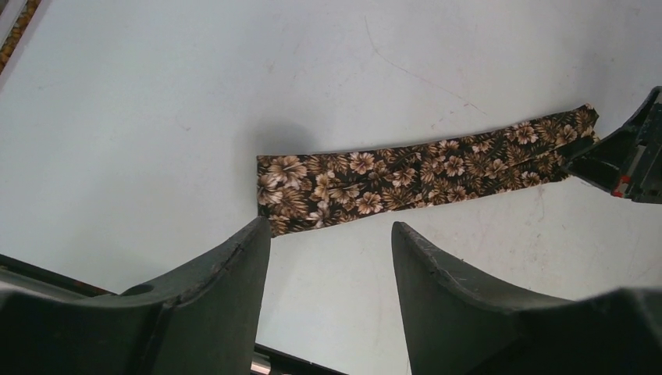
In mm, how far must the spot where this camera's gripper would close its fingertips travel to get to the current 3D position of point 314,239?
176

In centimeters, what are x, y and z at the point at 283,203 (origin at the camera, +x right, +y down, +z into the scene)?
(-4.0, 1.2, 27.1)

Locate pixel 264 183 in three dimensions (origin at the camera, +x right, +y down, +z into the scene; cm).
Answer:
(-5.6, -0.4, 27.2)

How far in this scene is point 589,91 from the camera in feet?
1.287

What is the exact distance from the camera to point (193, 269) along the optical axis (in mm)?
89

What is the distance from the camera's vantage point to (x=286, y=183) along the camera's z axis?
270mm

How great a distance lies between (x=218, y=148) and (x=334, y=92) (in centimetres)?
11.9

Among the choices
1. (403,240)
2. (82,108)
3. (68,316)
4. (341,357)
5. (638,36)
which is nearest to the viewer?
(68,316)

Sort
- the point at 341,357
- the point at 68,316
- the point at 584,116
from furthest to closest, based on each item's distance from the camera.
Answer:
the point at 584,116 > the point at 341,357 > the point at 68,316

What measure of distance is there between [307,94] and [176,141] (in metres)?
0.124

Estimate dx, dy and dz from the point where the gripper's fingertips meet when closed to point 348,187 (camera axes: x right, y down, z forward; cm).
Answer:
(1.7, -1.9, 17.2)

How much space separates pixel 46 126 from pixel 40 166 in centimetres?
3.2

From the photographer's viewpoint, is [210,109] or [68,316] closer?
[68,316]

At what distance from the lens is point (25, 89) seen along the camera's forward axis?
0.261 m

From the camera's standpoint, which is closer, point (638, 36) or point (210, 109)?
point (210, 109)

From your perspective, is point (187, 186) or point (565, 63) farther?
point (565, 63)

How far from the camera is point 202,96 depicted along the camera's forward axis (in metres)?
0.293

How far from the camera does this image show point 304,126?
315 mm

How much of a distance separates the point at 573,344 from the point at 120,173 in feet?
1.045

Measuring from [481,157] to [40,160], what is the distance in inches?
15.71

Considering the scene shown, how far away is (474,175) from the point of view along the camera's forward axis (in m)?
0.348

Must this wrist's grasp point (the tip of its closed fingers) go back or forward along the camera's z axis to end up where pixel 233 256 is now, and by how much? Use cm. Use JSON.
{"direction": "back", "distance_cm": 5.0}

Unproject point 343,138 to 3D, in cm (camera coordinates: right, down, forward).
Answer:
(1.0, -4.8, 32.4)

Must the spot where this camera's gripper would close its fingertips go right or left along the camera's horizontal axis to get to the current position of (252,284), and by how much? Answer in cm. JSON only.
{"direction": "left", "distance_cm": 2.6}

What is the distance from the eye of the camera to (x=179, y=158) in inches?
11.43

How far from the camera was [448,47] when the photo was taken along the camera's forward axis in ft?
1.138

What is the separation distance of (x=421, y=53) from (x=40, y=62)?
332 mm
